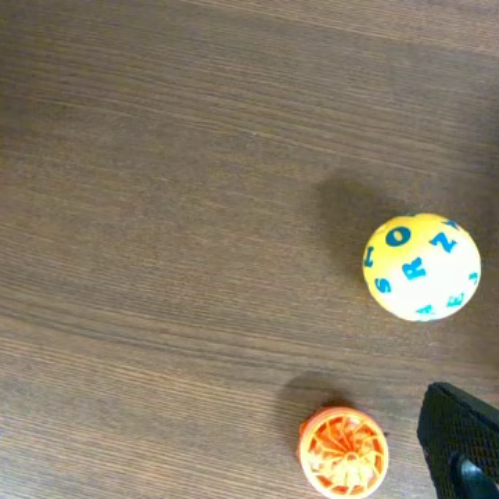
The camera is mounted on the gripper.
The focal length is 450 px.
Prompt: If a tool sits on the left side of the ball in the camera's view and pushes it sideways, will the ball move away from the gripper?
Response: yes

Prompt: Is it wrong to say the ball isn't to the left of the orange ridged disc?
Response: no

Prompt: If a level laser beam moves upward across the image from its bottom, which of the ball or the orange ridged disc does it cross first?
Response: the orange ridged disc

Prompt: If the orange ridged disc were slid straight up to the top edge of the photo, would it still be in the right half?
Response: yes

